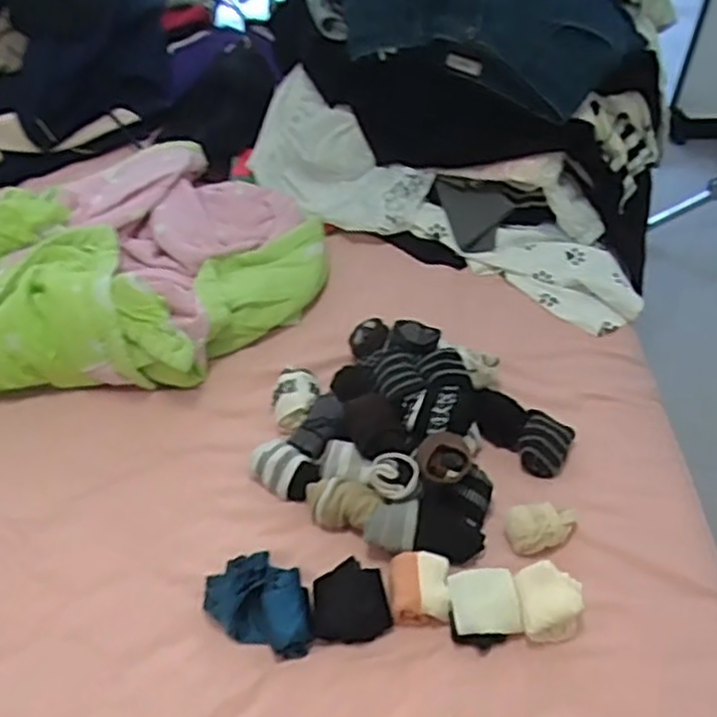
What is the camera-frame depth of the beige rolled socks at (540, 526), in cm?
83.5
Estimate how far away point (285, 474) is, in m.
0.875
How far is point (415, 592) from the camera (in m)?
0.765
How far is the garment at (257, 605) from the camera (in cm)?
78.0
